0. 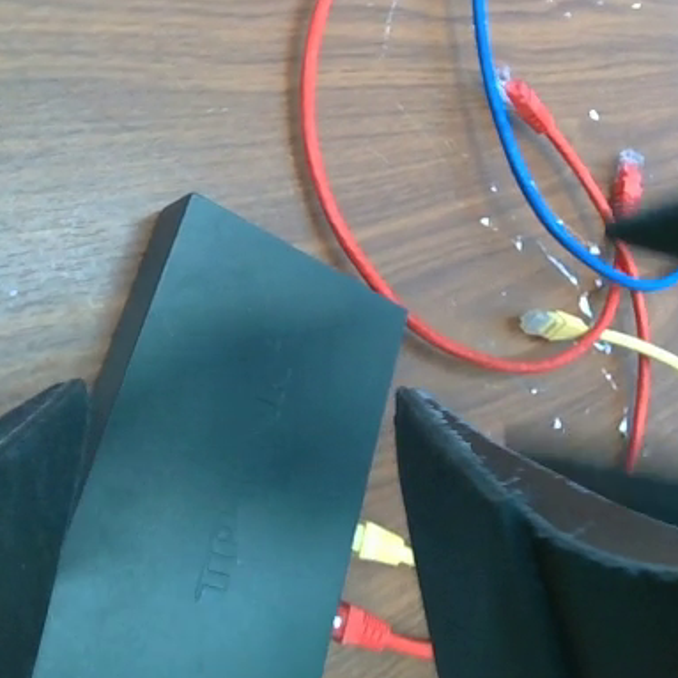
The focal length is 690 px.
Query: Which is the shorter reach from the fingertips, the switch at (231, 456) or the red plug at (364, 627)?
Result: Should be the switch.
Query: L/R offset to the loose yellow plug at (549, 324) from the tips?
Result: About 5.6 inches to the right.
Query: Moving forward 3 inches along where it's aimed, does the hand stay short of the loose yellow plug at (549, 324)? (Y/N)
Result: Y
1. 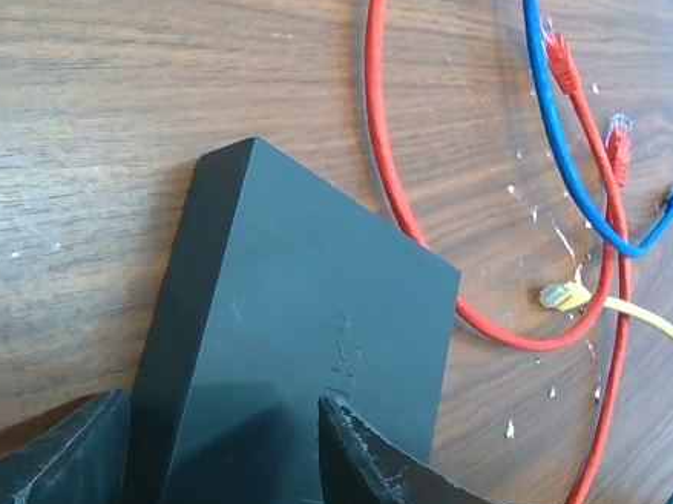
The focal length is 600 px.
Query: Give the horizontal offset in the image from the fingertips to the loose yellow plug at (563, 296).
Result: Probably 6.3 inches to the right.
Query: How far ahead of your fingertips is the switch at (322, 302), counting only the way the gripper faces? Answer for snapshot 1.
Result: About 1.1 inches.
